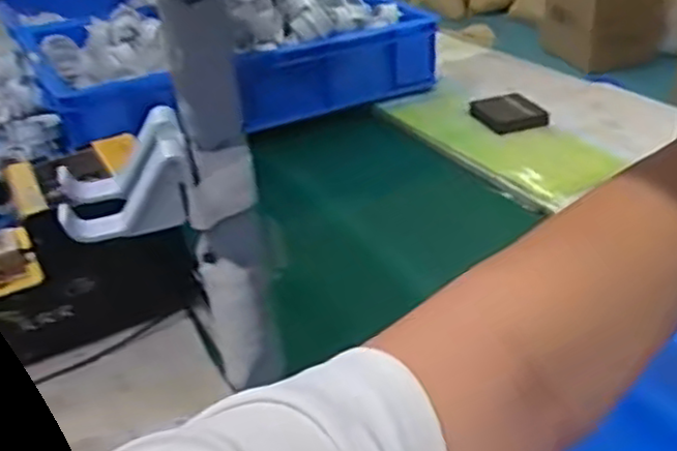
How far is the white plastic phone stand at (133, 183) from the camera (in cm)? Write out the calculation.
Endpoints: (154, 107), (153, 232)
True size ≈ 7.3 cm
Size in pixels = √((154 − 153)² + (232 − 107)²) = 125 px
Focal length ≈ 740 px
Distance from the camera = focal length × true size ÷ size in pixels = 740 × 7.3 ÷ 125 = 43.2 cm
